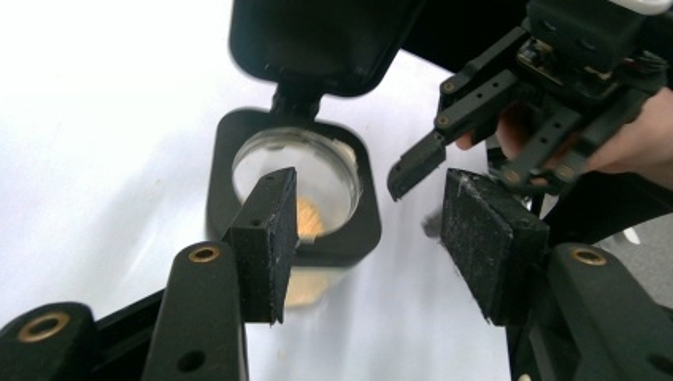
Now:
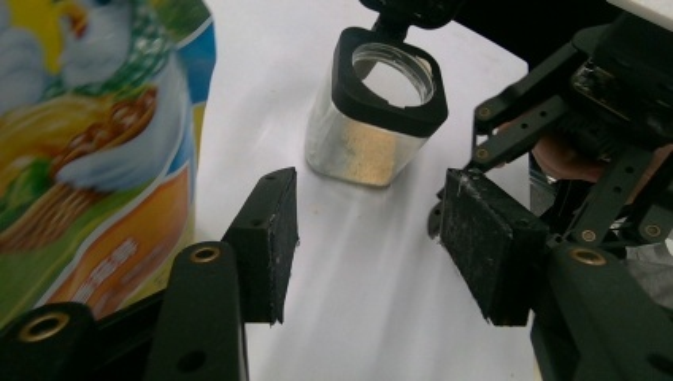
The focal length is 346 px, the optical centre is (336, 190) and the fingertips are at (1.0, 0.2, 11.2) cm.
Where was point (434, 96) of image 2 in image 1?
[360, 204]
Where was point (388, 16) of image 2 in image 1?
[290, 87]
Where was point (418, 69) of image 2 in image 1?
[338, 158]
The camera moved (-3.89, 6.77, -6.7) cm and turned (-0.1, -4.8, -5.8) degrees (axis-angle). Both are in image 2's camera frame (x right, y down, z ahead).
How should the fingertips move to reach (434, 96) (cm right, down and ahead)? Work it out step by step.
In image 1: (360, 204)
Lens distortion: small
With the camera's turn undone = (360, 204) rotated by (0.1, 4.8, 5.8) degrees = (388, 207)
Disparity in y = 207 - 96 = 111 px
Pixels from centre = 207 - 190 = 17 px
Depth = (focal length · move down - pixels from centre · move ahead) / disparity = (346 · 6.77 - 17 · (-6.7)) / 111 = (2342.42 - (-113.9)) / 111 = 2456.32 / 111 = 22.1 cm
Right of the camera = (x - centre x) · depth / focal length = (434 - 336) · 22.1 / 346 = 6.3 cm
Down from the camera = (y - centre y) · depth / focal length = (96 - 190) · 22.1 / 346 = -6.0 cm
Offset = (right, down, depth) - fingertips = (6.3, -6.0, 22.1) - (1.0, 0.2, 11.2) = (5.3, -6.2, 10.9) cm
Between the fingers? no
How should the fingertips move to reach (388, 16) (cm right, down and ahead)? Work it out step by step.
In image 1: (290, 87)
Lens distortion: small
With the camera's turn undone = (290, 87) rotated by (0.1, 4.8, 5.8) degrees = (330, 84)
Disparity in y = 84 - 16 = 68 px
Pixels from centre = 84 - 190 = -106 px
Depth = (focal length · move down - pixels from centre · move ahead) / disparity = (346 · 6.77 - (-106) · (-6.7)) / 68 = (2342.42 - 710.2) / 68 = 1632.22 / 68 = 24.0 cm
Right of the camera = (x - centre x) · depth / focal length = (388 - 336) · 24.0 / 346 = 3.6 cm
Down from the camera = (y - centre y) · depth / focal length = (16 - 190) · 24.0 / 346 = -12.1 cm
Offset = (right, down, depth) - fingertips = (3.6, -12.1, 24.0) - (1.0, 0.2, 11.2) = (2.6, -12.3, 12.8) cm
Between the fingers? no
